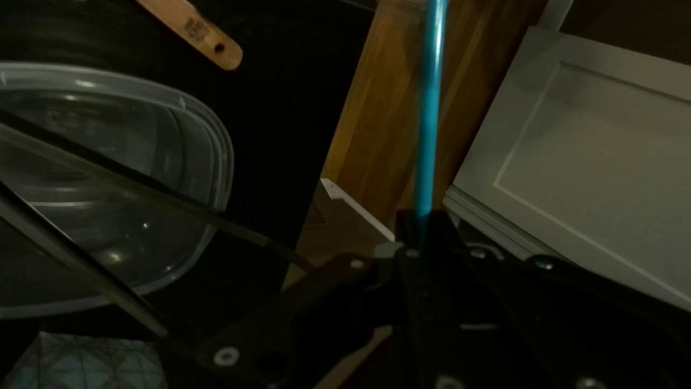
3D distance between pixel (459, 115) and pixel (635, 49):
0.66 m
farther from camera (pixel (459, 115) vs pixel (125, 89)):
Pixel (459, 115)
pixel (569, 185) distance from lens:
1.57 m
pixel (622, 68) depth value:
1.45 m
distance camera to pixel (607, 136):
1.48 m
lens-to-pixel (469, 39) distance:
1.54 m
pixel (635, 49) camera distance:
1.45 m
